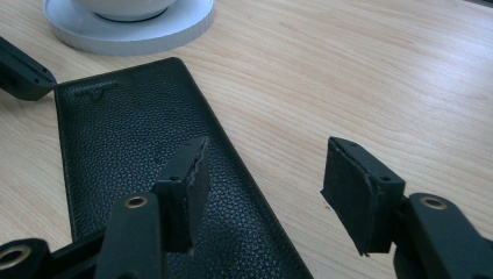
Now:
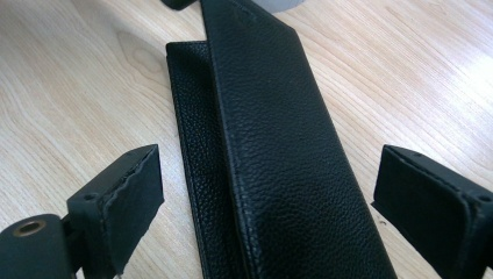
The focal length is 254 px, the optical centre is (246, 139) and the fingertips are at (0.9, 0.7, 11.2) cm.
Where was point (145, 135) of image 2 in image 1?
[39, 177]
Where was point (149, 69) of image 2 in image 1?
[47, 118]
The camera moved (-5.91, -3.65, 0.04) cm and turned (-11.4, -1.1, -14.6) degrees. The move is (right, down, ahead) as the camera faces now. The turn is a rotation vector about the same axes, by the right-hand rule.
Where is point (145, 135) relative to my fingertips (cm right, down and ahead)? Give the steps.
Same point in image 1: (39, 177)
Lens distortion: small
Without the rotation = (39, 177) rotated by (11.4, 1.1, 14.6) degrees = (48, 74)
Parallax in x = 48 − 145 = -97 px
Pixels from centre = 48 − 246 = -198 px
Depth = (focal length × move right − pixels from centre × move ahead) ÷ parallax = (254 × (-5.91) − (-198) × 0.04) ÷ (-97) = (-1501.14 − (-7.92)) ÷ (-97) = -1493.22 ÷ (-97) = 15.4 cm
Right of the camera = (x − centre x) × depth ÷ focal length = (145 − 246) × 15.4 ÷ 254 = -6.1 cm
Down from the camera = (y − centre y) × depth ÷ focal length = (135 − 139) × 15.4 ÷ 254 = -0.2 cm
Offset = (right, down, depth) − fingertips = (-6.1, -0.2, 15.4) − (0.9, 0.7, 11.2) = (-7.0, -0.9, 4.2) cm
Between the fingers? no
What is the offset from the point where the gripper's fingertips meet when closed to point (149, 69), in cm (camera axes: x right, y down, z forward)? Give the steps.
Same point in image 1: (47, 118)
Lens distortion: small
Without the rotation = (47, 118) rotated by (11.4, 1.1, 14.6) degrees = (62, 15)
Parallax in x = 62 − 149 = -87 px
Pixels from centre = 62 − 246 = -184 px
Depth = (focal length × move right − pixels from centre × move ahead) ÷ parallax = (254 × (-5.91) − (-184) × 0.04) ÷ (-87) = (-1501.14 − (-7.36)) ÷ (-87) = -1493.78 ÷ (-87) = 17.2 cm
Right of the camera = (x − centre x) × depth ÷ focal length = (149 − 246) × 17.2 ÷ 254 = -6.6 cm
Down from the camera = (y − centre y) × depth ÷ focal length = (69 − 139) × 17.2 ÷ 254 = -4.7 cm
Offset = (right, down, depth) − fingertips = (-6.6, -4.7, 17.2) − (0.9, 0.7, 11.2) = (-7.5, -5.4, 6.0) cm
Between the fingers? no
